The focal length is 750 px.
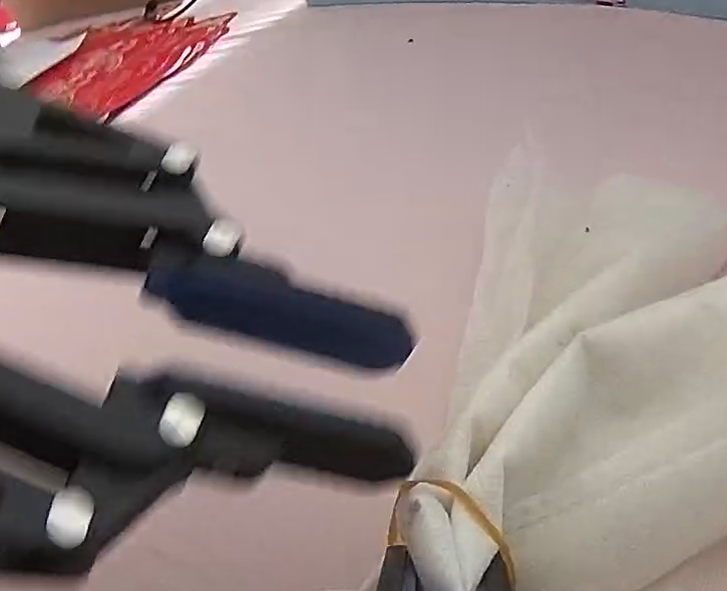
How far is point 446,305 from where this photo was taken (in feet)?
0.826

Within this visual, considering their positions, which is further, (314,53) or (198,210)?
(314,53)

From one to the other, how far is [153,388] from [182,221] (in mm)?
47

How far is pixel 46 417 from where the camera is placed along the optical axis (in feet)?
0.393

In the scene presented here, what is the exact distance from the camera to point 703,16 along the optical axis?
36.9 centimetres

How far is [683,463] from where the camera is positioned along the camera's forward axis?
0.461ft

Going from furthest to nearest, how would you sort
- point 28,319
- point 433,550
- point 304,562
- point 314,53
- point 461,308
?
1. point 314,53
2. point 28,319
3. point 461,308
4. point 304,562
5. point 433,550

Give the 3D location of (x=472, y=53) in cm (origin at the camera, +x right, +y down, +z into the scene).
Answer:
(5.8, -13.5, 40.0)

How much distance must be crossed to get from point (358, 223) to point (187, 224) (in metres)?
0.144

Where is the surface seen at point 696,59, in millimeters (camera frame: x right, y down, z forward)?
(160, -122, 335)

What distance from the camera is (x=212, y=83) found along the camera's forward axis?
0.487m

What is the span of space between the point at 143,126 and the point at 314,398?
0.985 feet

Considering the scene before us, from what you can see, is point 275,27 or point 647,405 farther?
point 275,27

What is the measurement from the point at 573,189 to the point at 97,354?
20.0cm

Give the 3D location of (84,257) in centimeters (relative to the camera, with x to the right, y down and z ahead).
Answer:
(-6.3, -1.0, 16.2)

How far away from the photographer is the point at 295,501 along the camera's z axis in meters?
0.209

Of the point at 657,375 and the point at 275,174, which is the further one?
the point at 275,174

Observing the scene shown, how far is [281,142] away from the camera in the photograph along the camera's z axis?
1.252 feet

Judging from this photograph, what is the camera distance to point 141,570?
8.13 inches

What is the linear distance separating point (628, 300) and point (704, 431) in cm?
5.7

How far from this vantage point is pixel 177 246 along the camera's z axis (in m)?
0.167

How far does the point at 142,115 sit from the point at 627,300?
387 millimetres

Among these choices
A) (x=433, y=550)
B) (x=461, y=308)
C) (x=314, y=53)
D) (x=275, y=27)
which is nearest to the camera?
(x=433, y=550)
